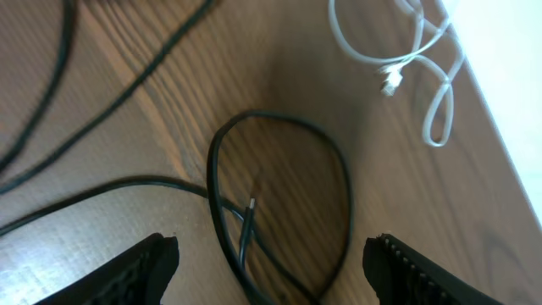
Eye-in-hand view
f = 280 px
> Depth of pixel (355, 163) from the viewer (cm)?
26.3
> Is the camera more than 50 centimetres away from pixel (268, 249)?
no
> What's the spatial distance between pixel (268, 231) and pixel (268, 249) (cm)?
1.4
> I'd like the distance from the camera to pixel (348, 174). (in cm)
25.9
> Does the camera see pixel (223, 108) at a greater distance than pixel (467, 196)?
no
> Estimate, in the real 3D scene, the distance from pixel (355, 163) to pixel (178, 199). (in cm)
16.2
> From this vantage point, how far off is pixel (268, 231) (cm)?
22.5
